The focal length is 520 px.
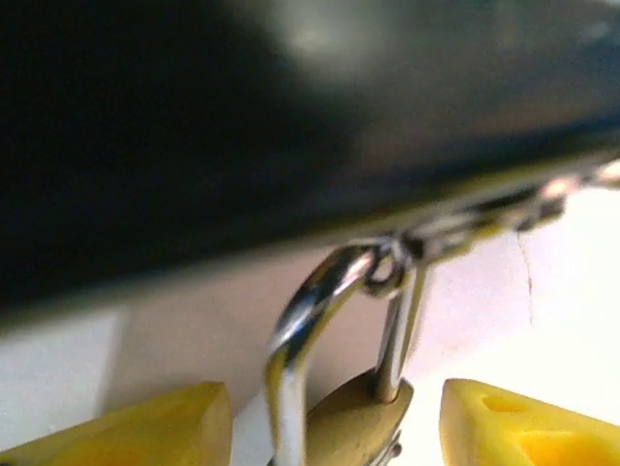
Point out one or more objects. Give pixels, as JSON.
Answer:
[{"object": "padlock", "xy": [348, 432]}]

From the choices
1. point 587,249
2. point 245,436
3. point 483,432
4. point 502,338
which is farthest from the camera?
point 587,249

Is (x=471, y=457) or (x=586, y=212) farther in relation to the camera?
(x=586, y=212)

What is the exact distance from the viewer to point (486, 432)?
0.233 feet

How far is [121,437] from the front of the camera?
7.3cm

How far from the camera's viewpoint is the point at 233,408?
0.330ft

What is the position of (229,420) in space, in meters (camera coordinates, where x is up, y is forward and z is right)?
(-0.034, 0.095, -0.014)

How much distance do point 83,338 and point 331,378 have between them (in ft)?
0.164

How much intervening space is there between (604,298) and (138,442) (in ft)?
0.491

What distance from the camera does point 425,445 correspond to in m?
0.122

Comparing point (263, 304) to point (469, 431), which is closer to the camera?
point (469, 431)

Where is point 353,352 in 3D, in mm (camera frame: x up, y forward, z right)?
(-26, 115, 10)

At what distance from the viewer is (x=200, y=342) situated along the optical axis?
0.324 feet

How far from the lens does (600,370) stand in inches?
6.23

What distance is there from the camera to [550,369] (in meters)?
0.147

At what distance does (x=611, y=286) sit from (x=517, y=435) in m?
0.119

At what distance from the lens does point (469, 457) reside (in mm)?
78

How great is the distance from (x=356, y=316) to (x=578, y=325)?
8.2 centimetres
